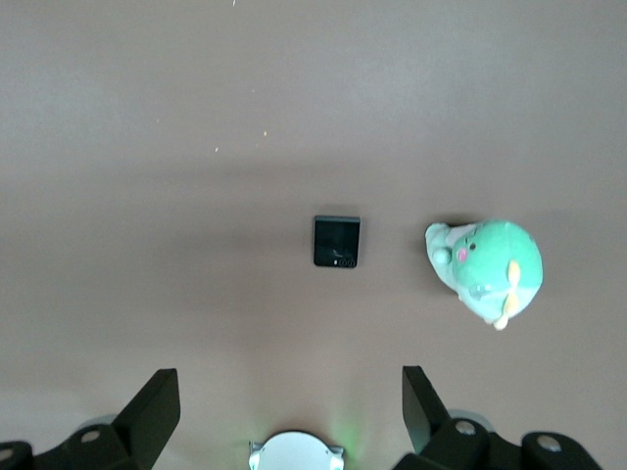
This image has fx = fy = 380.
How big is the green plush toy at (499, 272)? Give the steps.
Real size ≈ 14.3 cm
Opposite edges: (455, 227), (530, 303)
Size in the image = √((530 - 455)² + (303 - 227)²) = 107 px
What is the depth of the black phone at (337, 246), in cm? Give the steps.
Real size ≈ 8.5 cm
Opposite edges: (337, 216), (337, 267)
Size in the image = 267 - 216 = 51 px
Depth = focal length · real size / size in the image = 380 · 8.5 / 51 = 63.3 cm
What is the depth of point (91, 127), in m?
0.588
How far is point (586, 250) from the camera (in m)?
0.595
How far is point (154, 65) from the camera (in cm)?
55.3
